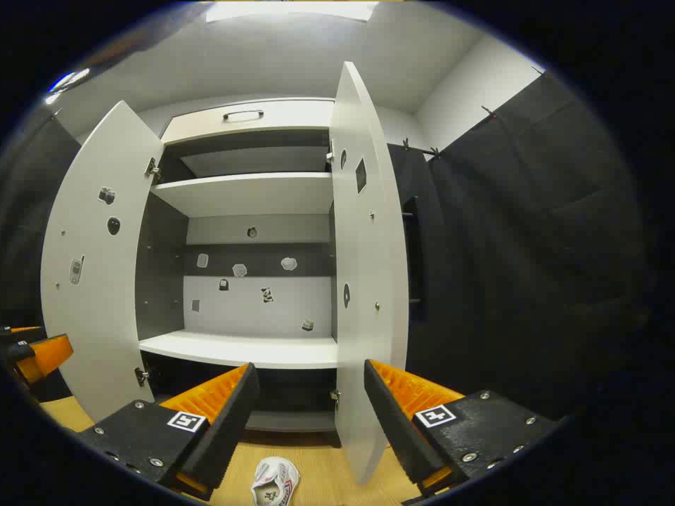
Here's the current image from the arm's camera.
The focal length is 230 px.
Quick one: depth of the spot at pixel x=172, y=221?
It's about 0.557 metres away.
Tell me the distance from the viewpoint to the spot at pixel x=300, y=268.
Estimated at 0.724 metres.
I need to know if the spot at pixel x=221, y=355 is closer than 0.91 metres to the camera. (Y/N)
Y
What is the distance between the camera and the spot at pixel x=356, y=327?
About 0.278 metres from the camera.
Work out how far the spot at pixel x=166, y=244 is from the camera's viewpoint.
About 0.530 metres from the camera.
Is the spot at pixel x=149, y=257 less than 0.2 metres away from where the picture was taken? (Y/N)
N
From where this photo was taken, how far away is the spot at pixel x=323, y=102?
0.529 metres, roughly.
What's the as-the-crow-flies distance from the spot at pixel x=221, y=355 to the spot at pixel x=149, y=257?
Close to 0.349 metres.
